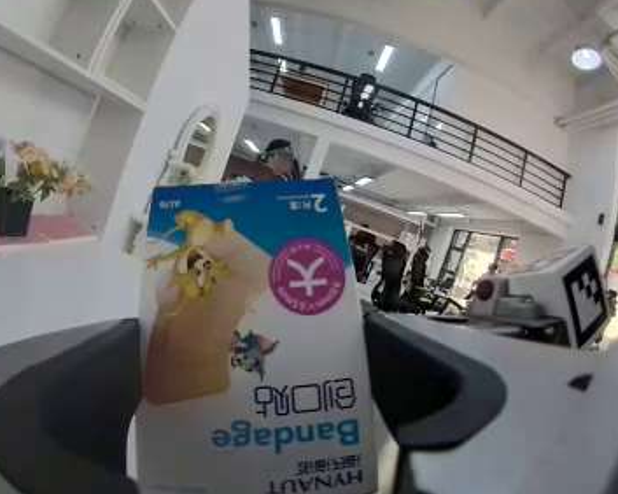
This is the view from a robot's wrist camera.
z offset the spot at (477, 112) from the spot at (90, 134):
376.0cm.
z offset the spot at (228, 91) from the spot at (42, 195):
137.5cm.
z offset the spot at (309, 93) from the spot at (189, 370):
396.4cm.
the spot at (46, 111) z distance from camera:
50.5cm.
